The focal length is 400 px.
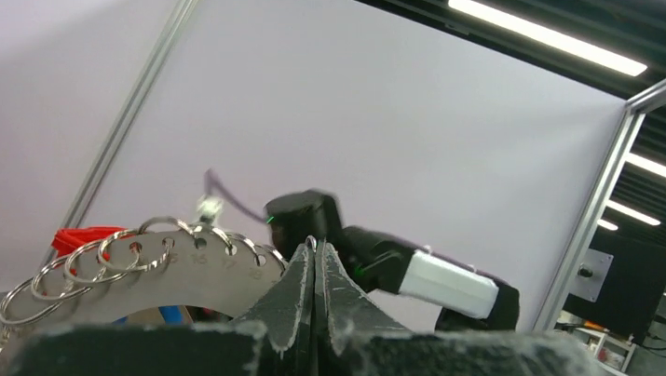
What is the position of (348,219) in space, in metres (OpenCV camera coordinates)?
(0.033, 0.068, 0.876)

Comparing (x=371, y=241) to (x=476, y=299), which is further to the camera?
(x=476, y=299)

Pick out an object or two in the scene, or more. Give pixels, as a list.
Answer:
- keyring [153, 265]

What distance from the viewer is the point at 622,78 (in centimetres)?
250.2

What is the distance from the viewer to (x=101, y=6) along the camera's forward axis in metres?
0.80

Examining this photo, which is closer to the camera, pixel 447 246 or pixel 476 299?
pixel 476 299

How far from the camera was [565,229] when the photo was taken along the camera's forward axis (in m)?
0.83

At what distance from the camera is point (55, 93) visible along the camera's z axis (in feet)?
2.51

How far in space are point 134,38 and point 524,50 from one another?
8.094 ft

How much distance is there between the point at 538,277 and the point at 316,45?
69.9 centimetres

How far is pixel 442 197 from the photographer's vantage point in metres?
0.86

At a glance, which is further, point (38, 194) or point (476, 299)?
point (38, 194)

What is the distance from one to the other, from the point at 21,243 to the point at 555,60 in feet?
9.48

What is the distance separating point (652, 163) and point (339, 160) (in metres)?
3.32

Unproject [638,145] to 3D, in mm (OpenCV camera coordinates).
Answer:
(2311, -320, 3101)

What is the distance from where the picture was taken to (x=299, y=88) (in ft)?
3.05

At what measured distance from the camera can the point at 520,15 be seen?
236.5cm

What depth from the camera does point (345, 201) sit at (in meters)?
0.88
